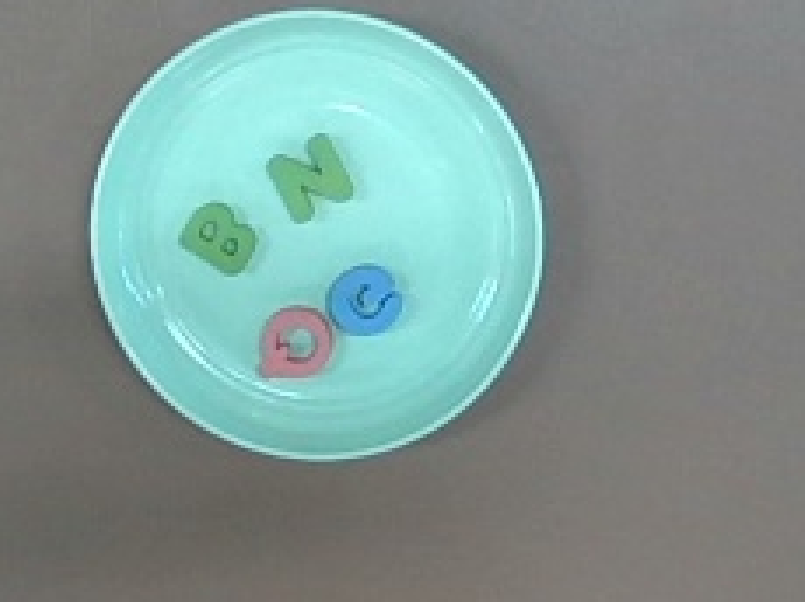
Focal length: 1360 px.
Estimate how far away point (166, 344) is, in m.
0.614
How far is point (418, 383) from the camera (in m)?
0.623
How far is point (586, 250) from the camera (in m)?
0.614
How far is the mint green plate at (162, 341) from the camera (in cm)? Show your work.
Physical span ~ 19.9 cm
Edge pixels: (89, 236), (544, 236)
Span in the image = 544 - 89 = 455 px
Depth = focal length * physical span / span in the image = 1360 * 19.9 / 455 = 59.5 cm
